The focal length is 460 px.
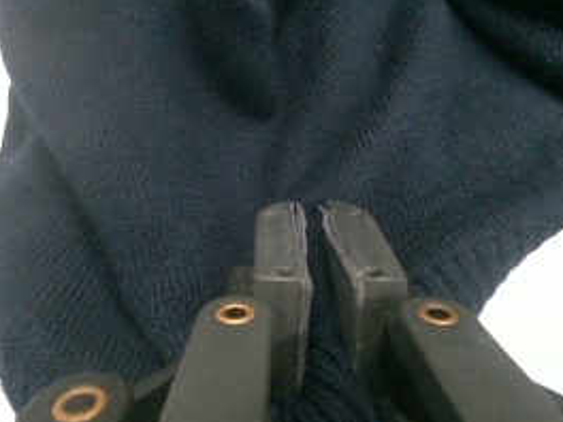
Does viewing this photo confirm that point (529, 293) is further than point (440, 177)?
Yes

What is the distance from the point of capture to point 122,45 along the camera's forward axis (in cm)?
9.8

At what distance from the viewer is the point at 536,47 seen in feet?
0.424

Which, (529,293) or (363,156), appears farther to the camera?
(529,293)

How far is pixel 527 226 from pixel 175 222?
0.239ft

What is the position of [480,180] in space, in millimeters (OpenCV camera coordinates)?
(44, -7, 105)

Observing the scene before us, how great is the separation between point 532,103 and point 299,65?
0.212 ft

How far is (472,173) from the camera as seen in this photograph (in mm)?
106

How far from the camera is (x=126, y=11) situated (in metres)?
0.100

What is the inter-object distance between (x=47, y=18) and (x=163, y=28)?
24 millimetres

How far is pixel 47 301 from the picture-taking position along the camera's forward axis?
0.259 ft

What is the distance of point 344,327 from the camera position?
0.081 m

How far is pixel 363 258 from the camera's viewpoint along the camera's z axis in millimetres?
77

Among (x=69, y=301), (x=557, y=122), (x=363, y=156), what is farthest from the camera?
(x=557, y=122)

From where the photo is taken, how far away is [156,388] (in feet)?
0.212

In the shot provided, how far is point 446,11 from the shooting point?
5.46 inches

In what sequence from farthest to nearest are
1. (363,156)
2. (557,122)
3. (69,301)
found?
1. (557,122)
2. (363,156)
3. (69,301)

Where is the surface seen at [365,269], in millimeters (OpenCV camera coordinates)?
(13, 9, 74)

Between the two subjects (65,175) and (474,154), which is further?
(474,154)

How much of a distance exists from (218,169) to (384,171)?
3.6 centimetres

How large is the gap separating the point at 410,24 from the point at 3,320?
0.120 metres

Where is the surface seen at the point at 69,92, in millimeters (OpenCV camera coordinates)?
(-43, -24, 92)
